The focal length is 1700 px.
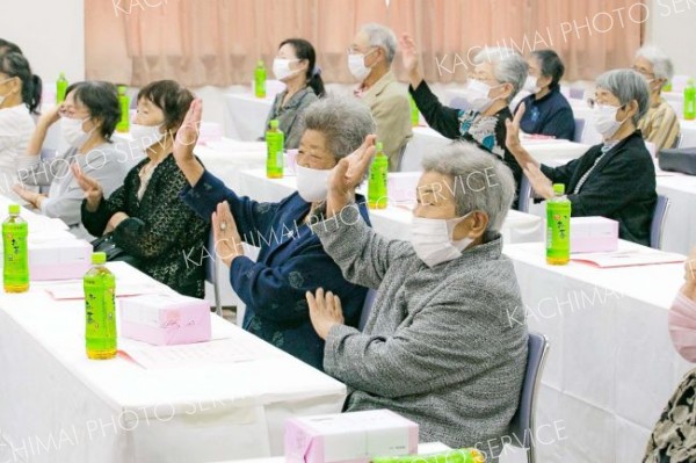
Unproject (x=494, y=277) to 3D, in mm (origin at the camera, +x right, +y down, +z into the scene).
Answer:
(281, 89, 3257)

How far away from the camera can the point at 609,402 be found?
160 inches

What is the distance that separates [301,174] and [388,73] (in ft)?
13.2

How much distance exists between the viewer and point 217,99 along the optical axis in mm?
10770

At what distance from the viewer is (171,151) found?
527 centimetres

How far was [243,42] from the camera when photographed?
10712 mm

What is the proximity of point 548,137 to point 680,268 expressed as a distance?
3.77 meters

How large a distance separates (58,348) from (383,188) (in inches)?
92.5

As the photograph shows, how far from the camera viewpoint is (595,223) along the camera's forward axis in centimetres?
463

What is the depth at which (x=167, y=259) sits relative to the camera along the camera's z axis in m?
5.21

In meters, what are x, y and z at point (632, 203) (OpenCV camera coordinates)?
(0.89, -0.09, 5.35)

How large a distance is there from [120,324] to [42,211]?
2559 mm

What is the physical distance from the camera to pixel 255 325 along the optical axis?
4.07 metres

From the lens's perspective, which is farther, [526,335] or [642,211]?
[642,211]

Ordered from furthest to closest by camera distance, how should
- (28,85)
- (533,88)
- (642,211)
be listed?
(533,88)
(28,85)
(642,211)

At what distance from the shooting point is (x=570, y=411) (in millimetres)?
4257

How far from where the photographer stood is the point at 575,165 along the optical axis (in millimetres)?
5810

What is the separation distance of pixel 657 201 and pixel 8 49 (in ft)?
12.2

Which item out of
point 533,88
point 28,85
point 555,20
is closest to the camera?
point 28,85

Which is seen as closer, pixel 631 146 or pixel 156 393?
pixel 156 393

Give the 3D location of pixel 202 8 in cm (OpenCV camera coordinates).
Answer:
(-90, -137, 1049)

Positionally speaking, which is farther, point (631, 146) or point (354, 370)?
point (631, 146)

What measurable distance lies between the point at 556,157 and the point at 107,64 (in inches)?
151
